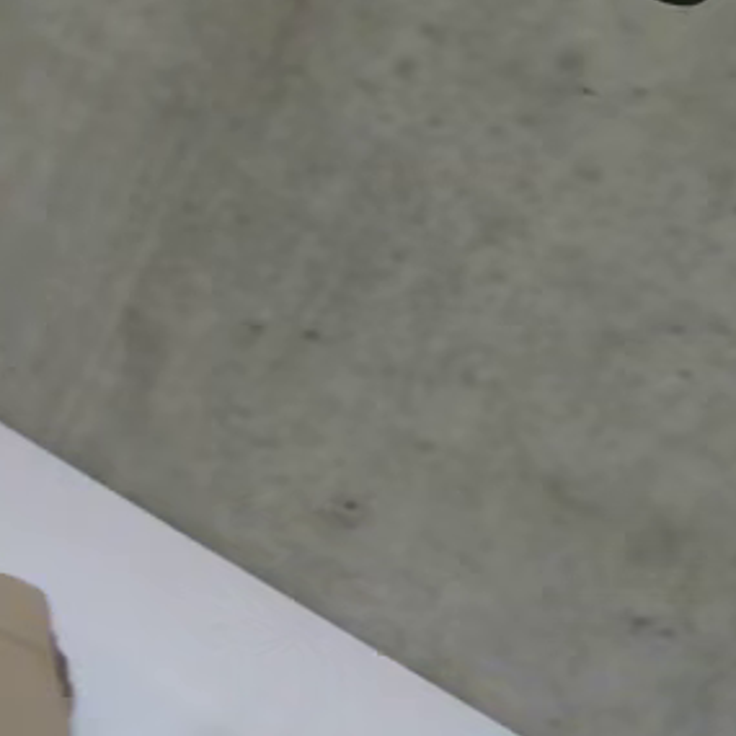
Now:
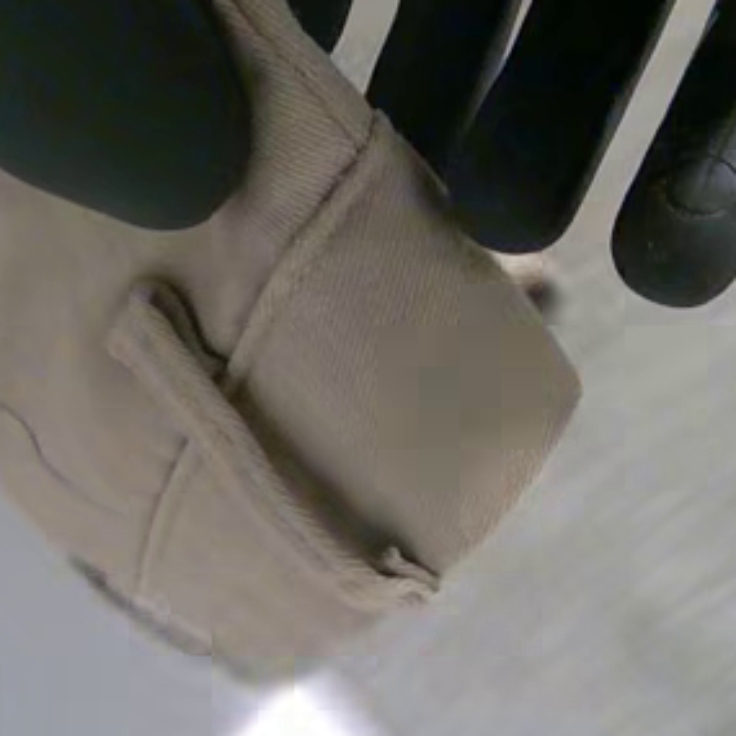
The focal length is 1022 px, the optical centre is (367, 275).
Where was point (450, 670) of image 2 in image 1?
[422, 575]
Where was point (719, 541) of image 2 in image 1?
[590, 401]
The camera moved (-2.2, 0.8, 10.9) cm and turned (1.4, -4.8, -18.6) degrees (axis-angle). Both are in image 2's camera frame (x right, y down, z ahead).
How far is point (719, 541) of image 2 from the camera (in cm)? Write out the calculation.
Same point in image 1: (590, 401)
Lens distortion: small
Corrected for the turn = (590, 401) rotated by (-1.4, 4.8, 18.6) degrees = (623, 509)
Parallax in x = 623 - 719 = -96 px
Pixels from centre = 623 - 367 = 256 px
Depth = (focal length * move right - pixels from centre * move ahead) / parallax = (1022 * (-2.2) - 256 * 10.9) / (-96) = (-2248.4 - 2790.4) / (-96) = -5038.8 / (-96) = 52.5 cm
